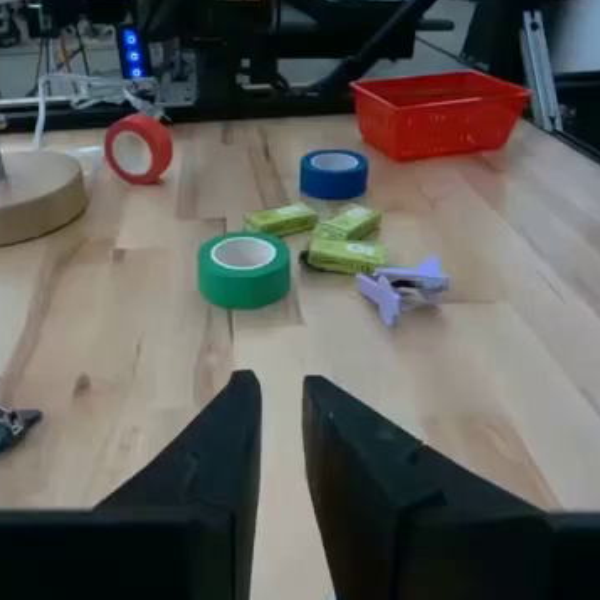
Camera-wise, the blue roll near 333,168 or the green tape roll near 244,261, which is closer?

the green tape roll

Would the green tape roll near 244,261 make it through a 0.2 m-wide passage?

yes

How wide should I open the fingers to get around the blue roll near 333,168? (Unit: m)

~0.063 m

Can you tell how far the purple staple remover near 422,281 is from the camera? (Unit: m)

~0.381 m

